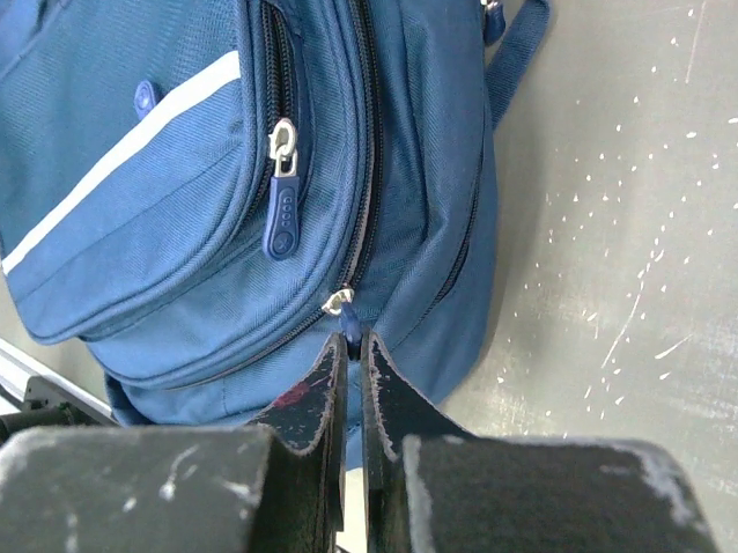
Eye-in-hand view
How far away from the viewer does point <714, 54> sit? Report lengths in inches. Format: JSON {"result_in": 8.1}
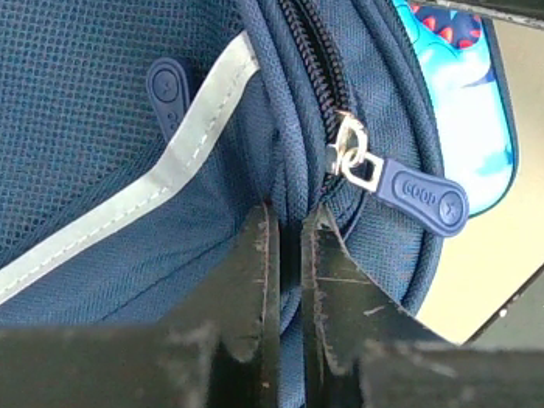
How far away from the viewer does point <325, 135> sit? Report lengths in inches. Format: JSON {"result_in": 5.2}
